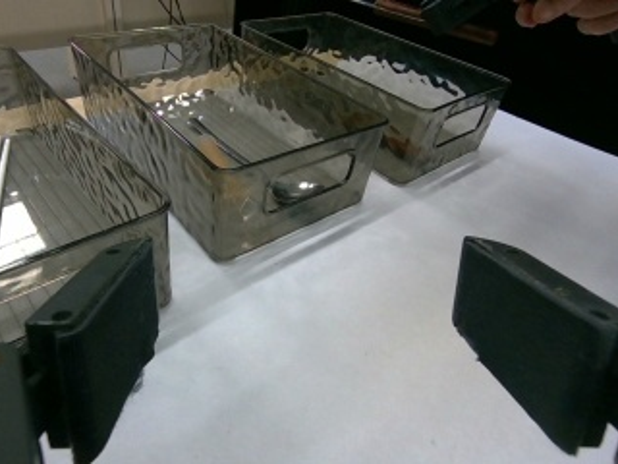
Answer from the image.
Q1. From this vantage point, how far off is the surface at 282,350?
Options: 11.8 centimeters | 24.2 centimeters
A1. 24.2 centimeters

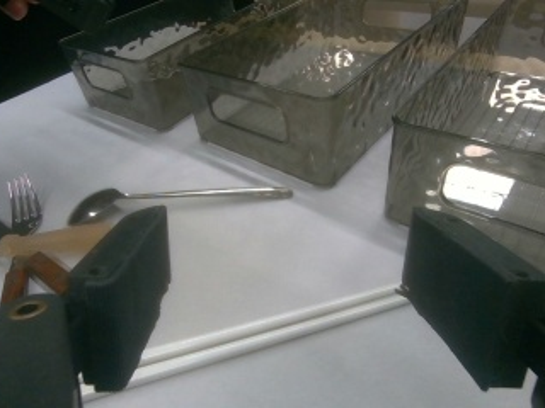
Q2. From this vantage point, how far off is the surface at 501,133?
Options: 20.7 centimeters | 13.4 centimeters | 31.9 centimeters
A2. 31.9 centimeters

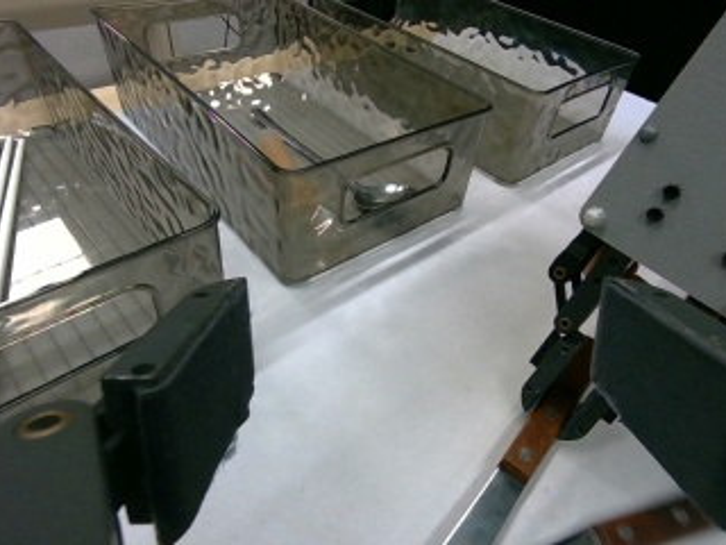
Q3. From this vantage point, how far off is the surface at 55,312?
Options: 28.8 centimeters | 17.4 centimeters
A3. 17.4 centimeters

